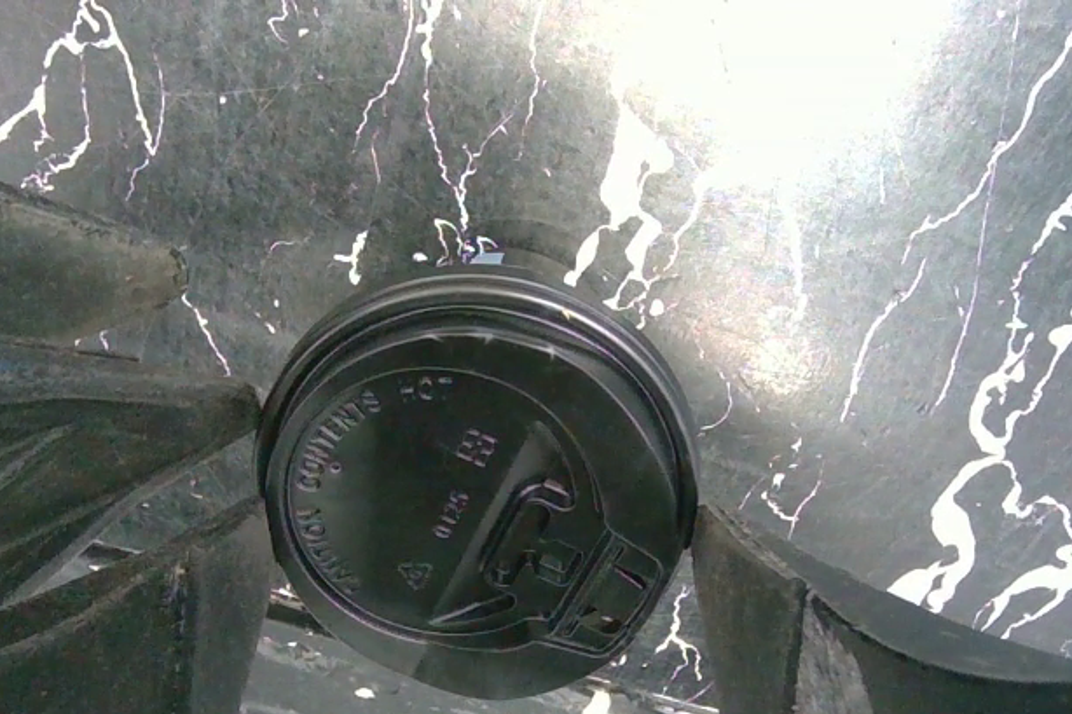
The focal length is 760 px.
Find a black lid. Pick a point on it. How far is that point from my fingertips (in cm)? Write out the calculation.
Where the fingertips would meet: at (481, 516), depth ≈ 14.9 cm
Black lid: at (475, 461), depth ≈ 13.7 cm
Forward = object depth - fingertip depth = 13.7 - 14.9 = -1.2 cm
Right of the fingertips ≈ 0.0 cm
Down from the fingertips ≈ -1.1 cm
Total distance = √(forward² + right² + down²) = √((-1.2)² + 0.0² + (-1.1)²) = 1.6 cm
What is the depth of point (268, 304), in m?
0.233
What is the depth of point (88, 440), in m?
0.122
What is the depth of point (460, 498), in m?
0.140
